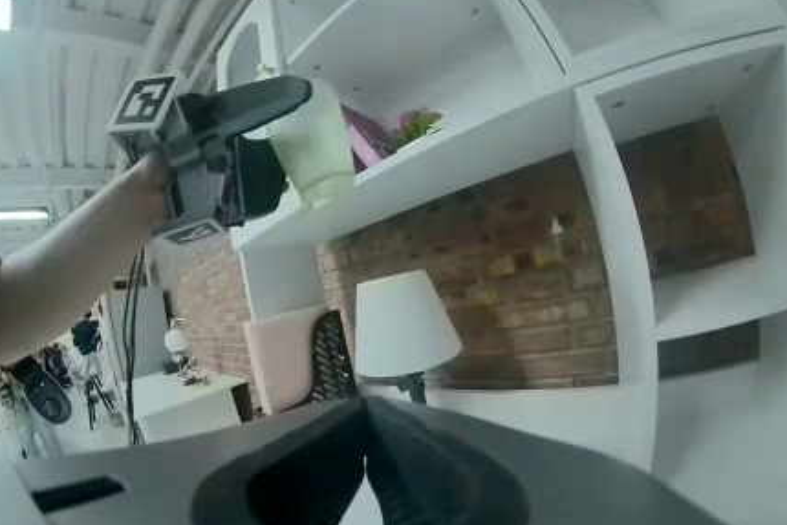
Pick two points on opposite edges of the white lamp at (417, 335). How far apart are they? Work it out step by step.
Physical size ≈ 18.6 cm
Edge pixels: (355, 335), (458, 335)
Size in the image = 458 − 355 = 103 px
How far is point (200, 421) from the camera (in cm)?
114.9
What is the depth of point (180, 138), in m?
0.183
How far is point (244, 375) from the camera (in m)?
1.366
